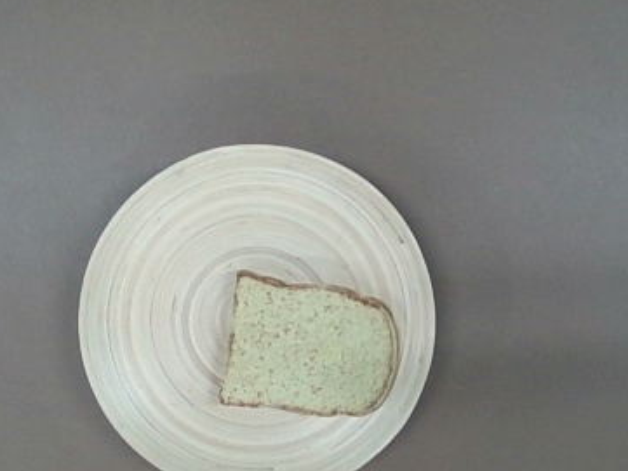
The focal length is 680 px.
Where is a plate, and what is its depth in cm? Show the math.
Pixel: (268, 209)
Edges: (79, 320), (434, 320)
Span in the image = 434 - 79 = 355 px
True span ≈ 30.2 cm
Depth = focal length * true span / span in the image = 680 * 30.2 / 355 = 57.8 cm
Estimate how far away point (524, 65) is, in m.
0.589
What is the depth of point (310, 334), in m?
0.581
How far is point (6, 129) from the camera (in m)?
0.596
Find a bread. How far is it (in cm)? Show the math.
Pixel: (312, 346)
Edges: (229, 337), (395, 360)
Span in the image = sqrt((395 - 229)^2 + (360 - 337)^2) = 168 px
True span ≈ 14.4 cm
Depth = focal length * true span / span in the image = 680 * 14.4 / 168 = 58.3 cm
